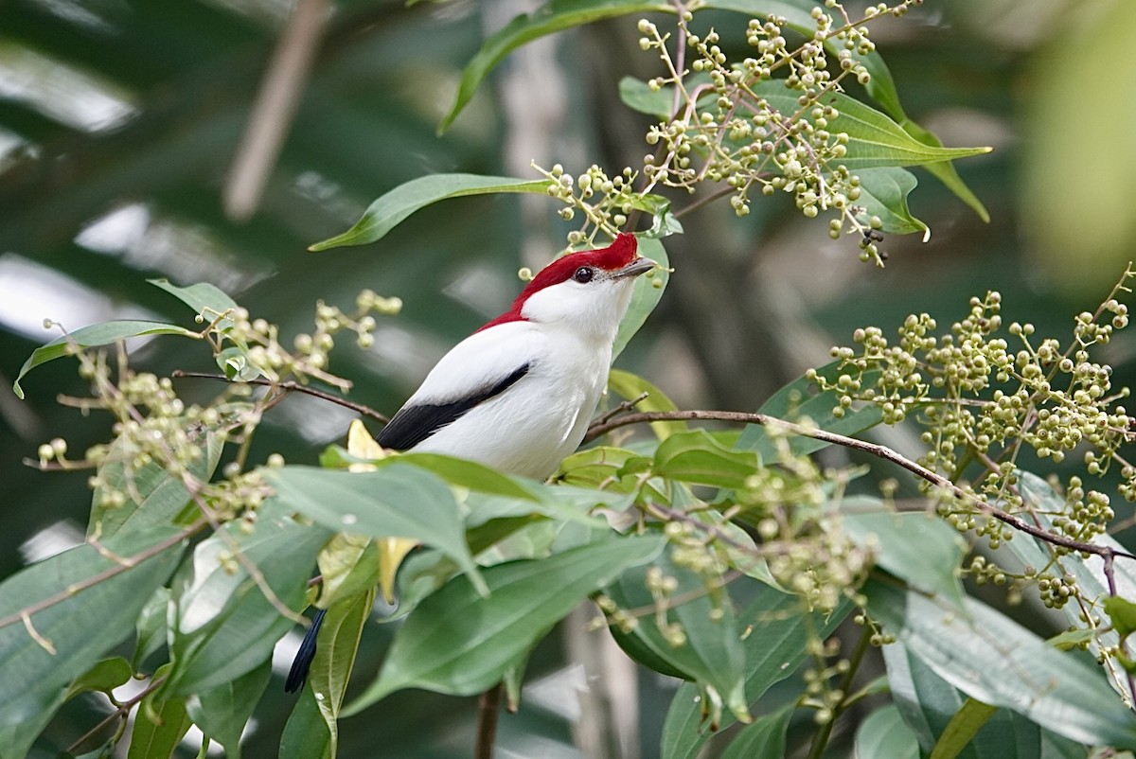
How far back from the lens is the green leaf at (851, 122)?
Answer: 51.4 cm
How far does the brown branch at (286, 388) lie from the point of view of this shot?
Answer: 45.9 cm
